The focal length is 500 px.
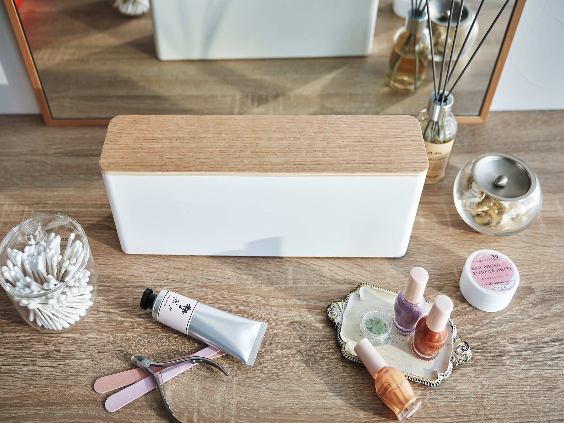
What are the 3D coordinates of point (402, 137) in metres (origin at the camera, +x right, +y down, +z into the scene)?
(0.15, -0.09, 0.64)

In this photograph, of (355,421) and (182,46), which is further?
(182,46)

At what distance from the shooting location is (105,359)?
0.60 m

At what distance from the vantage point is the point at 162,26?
0.81 m

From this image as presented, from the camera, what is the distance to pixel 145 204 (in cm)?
64

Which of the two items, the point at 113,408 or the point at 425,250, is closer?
the point at 113,408

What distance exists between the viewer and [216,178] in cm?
60

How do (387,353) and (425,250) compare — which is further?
(425,250)

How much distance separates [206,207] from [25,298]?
9.2 inches

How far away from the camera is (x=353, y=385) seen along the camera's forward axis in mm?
582

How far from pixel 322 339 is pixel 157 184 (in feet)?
0.92

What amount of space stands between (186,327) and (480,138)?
589mm

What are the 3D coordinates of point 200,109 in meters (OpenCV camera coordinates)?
(-0.14, -0.18, 0.86)

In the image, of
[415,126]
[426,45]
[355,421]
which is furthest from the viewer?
[426,45]

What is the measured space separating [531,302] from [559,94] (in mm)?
428

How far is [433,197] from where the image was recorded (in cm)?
78

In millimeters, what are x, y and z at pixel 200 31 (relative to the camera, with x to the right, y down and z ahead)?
(-135, -298, 820)

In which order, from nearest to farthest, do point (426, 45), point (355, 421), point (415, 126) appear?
point (355, 421) < point (415, 126) < point (426, 45)

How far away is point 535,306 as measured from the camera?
0.66m

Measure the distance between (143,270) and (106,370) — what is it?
145mm

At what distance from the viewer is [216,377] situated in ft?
1.93

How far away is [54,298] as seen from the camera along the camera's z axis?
58cm

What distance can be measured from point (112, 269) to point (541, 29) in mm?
759
